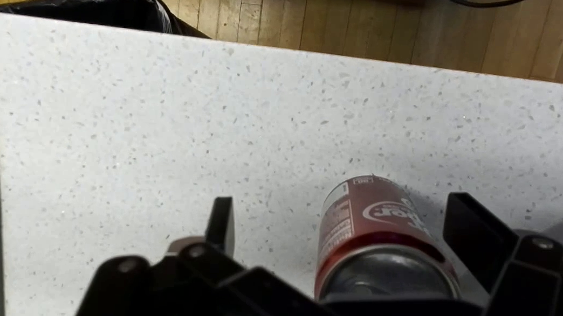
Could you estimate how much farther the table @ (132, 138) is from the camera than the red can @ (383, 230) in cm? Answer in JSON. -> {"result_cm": 10.9}
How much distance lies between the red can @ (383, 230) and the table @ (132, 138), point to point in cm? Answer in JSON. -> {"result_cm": 17.9}
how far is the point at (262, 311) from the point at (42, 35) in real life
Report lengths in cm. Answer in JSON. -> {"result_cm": 25.3}
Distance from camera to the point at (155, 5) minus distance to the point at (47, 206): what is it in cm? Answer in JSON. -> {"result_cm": 37.1}
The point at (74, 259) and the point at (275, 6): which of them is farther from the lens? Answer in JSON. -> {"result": "point at (275, 6)"}
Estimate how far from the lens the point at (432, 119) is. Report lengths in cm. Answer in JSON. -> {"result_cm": 23.5}
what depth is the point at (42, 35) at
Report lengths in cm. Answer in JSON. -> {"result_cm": 25.2}
